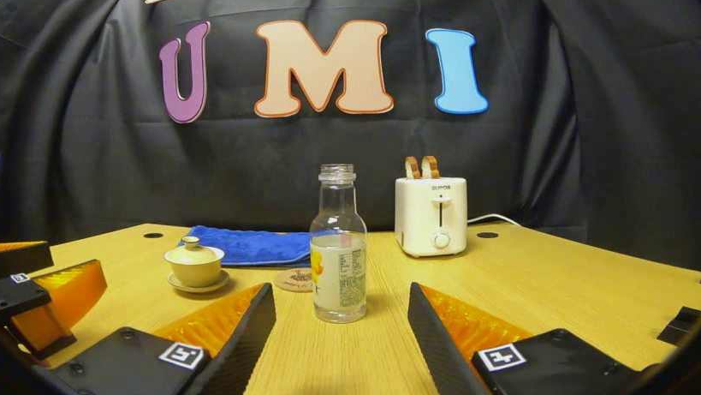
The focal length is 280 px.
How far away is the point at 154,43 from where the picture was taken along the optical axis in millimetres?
558

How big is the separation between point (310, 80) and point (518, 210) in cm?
70.7

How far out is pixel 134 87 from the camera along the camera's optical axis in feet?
1.899

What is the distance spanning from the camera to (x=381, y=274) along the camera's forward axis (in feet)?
1.388

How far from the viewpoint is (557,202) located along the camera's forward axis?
0.646 m

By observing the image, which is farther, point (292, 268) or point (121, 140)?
point (121, 140)

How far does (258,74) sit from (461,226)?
63.6 centimetres

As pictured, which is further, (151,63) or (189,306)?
(151,63)

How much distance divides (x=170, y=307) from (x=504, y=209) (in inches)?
31.25

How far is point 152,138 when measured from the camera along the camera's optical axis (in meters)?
0.610

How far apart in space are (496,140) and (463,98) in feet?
0.523

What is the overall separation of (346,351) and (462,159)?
598mm

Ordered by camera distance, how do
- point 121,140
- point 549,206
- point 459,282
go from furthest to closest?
point 549,206 → point 121,140 → point 459,282

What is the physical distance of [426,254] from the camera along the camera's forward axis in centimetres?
47.9

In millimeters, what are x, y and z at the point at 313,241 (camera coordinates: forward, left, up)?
(269, 37, -51)

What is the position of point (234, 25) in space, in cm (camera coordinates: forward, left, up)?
(58.9, 34.2, 56.0)

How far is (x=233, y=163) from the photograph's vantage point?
66.7 cm

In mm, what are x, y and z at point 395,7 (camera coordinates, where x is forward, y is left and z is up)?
(595, -133, 616)

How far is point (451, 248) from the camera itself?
1.535ft

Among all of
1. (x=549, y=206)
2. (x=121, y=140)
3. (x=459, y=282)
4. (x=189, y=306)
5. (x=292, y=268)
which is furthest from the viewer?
(x=549, y=206)

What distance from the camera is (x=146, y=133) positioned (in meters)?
0.599

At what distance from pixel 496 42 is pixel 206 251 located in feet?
3.031

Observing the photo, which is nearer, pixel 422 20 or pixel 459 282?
pixel 459 282
